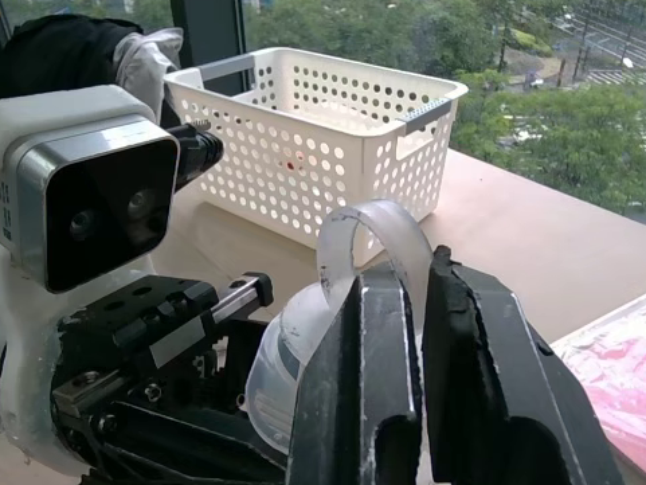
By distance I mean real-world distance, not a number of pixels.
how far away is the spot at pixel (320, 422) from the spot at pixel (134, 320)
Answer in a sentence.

The real-world distance between the spot at pixel (134, 320) and the spot at pixel (320, 422) is approximately 9.4 cm.

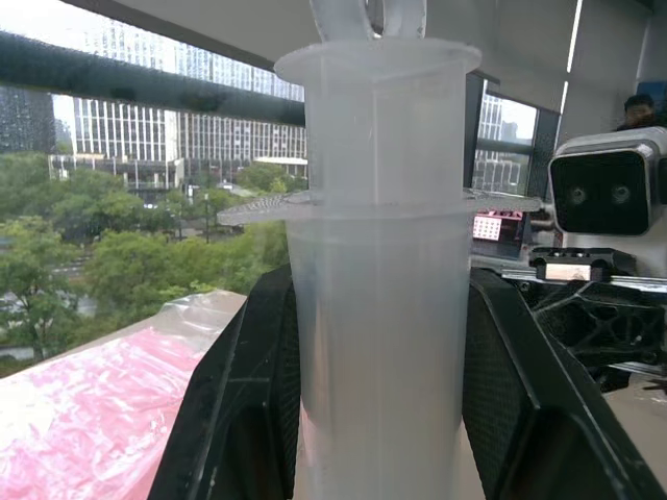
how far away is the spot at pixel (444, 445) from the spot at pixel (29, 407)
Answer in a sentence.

The real-world distance between the spot at pixel (29, 407) and the spot at pixel (444, 445) is approximately 40.7 cm.

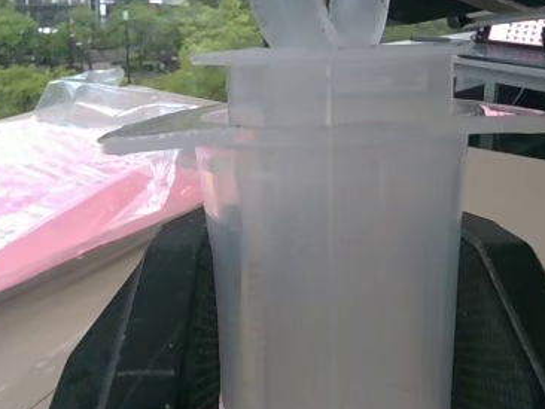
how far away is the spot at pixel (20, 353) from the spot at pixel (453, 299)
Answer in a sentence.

The real-world distance between the spot at pixel (453, 299) and the spot at pixel (20, 353) is approximately 26.4 cm.

